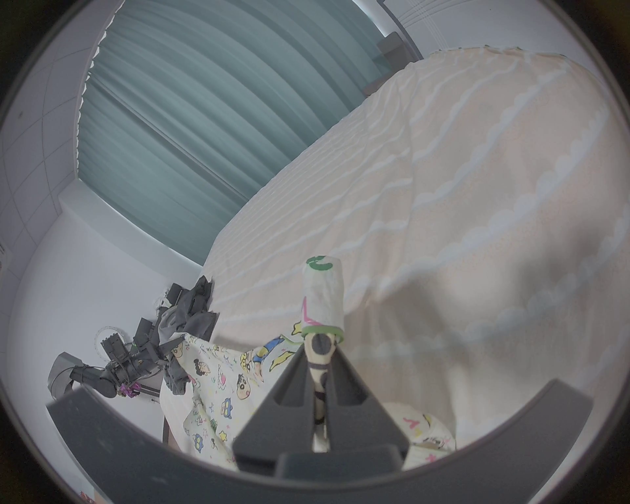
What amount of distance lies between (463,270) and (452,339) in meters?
0.060

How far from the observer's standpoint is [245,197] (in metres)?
1.534

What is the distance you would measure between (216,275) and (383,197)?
801 millimetres

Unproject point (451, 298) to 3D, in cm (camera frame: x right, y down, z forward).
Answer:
(11.9, 4.0, 12.0)

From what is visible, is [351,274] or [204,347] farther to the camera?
[204,347]

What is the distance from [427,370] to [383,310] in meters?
0.072

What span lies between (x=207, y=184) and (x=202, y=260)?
4.544 ft

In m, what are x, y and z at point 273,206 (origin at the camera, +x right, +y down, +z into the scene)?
(-0.170, -0.188, 0.681)

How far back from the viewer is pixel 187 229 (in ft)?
6.028

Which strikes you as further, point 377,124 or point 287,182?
point 287,182

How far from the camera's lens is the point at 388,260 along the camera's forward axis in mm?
189

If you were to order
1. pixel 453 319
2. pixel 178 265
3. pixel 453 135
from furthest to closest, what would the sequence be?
pixel 178 265, pixel 453 135, pixel 453 319

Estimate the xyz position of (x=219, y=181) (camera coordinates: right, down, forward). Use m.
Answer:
(-0.882, -0.646, 1.387)

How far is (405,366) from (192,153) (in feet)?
5.913

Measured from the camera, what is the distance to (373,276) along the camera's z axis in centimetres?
19.3

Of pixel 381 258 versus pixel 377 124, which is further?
pixel 377 124

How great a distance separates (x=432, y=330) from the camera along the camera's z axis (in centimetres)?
12.1

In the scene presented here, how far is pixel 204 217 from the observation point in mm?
1705

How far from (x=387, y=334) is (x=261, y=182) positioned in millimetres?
1552

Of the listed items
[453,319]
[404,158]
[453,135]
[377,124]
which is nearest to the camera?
[453,319]

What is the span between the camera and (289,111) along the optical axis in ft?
3.220

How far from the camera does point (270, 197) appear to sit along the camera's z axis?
0.806 m

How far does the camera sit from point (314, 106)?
95.7 centimetres
